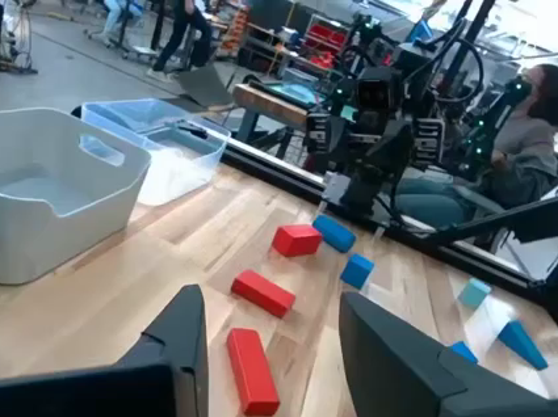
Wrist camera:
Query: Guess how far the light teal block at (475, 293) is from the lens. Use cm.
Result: It's roughly 60.6 cm from the lens.
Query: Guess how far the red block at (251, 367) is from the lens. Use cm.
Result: It's roughly 32.2 cm from the lens.
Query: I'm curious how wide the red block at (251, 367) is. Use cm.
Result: 2.6 cm, roughly.
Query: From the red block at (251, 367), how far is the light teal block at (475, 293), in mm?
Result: Straight line: 421 mm.
